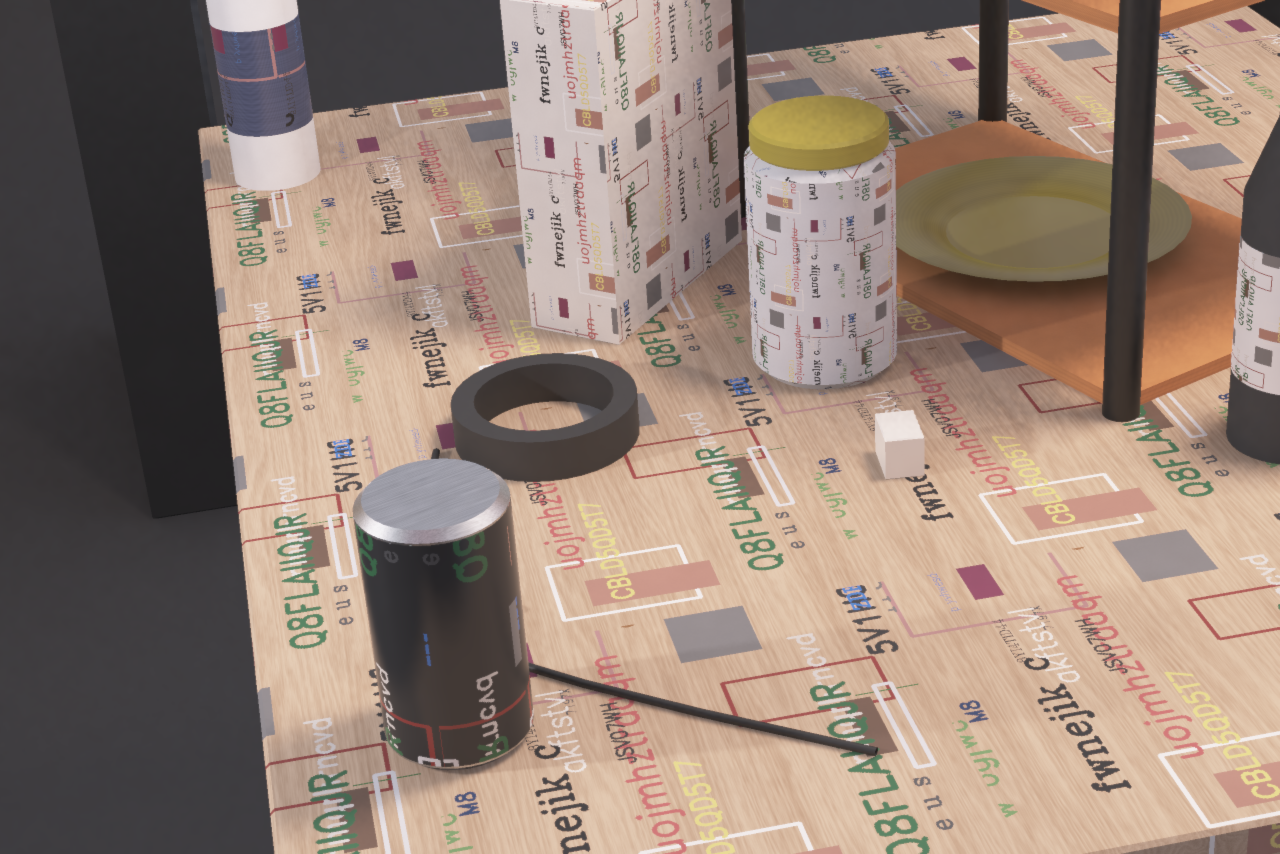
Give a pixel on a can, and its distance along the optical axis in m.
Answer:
[445,612], 0.921 m

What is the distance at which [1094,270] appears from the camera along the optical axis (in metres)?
1.305

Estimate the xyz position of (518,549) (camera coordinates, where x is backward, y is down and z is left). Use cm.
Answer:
(-111.8, 6.1, 6.1)

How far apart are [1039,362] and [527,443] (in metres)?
0.296

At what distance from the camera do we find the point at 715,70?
53.05 inches

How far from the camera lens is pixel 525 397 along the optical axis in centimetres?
124.9

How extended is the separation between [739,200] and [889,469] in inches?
12.36

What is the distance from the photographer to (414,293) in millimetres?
1388

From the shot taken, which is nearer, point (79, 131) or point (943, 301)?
point (943, 301)

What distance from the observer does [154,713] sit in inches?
100.06

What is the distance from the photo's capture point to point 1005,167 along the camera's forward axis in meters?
1.448

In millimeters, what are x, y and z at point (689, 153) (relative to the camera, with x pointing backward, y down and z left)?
(-1339, -164, -30)

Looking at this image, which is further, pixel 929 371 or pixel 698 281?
pixel 698 281

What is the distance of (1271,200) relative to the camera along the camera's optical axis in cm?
108.4

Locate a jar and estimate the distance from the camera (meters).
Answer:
[821, 241], 1.195 meters

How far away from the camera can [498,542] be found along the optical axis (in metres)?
0.922

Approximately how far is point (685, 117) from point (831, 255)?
6.83 inches

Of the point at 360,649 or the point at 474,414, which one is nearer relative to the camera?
the point at 360,649

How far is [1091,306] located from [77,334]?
7.899 ft
